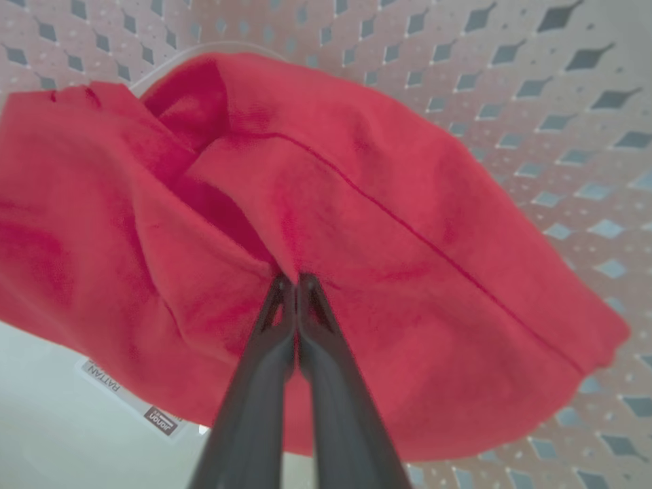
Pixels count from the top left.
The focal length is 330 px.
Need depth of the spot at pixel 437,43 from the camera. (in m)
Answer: 0.106 m.
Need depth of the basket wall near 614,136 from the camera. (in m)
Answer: 0.091 m.
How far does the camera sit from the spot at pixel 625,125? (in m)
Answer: 0.088 m.
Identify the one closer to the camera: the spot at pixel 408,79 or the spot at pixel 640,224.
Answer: The spot at pixel 640,224.
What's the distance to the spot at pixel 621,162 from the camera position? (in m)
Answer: 0.093 m.
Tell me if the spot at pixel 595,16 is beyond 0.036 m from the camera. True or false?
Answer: True.
